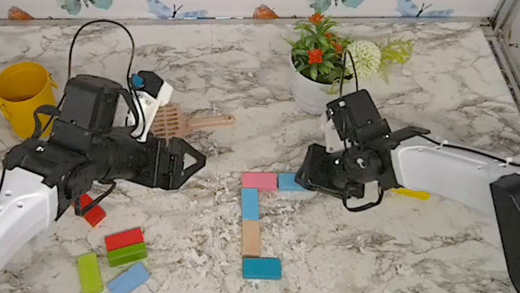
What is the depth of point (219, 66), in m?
1.162
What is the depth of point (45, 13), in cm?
126.2
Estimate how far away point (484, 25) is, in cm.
125.9
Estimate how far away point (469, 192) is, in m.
0.588
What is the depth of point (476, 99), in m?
1.107
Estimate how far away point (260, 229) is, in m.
0.928
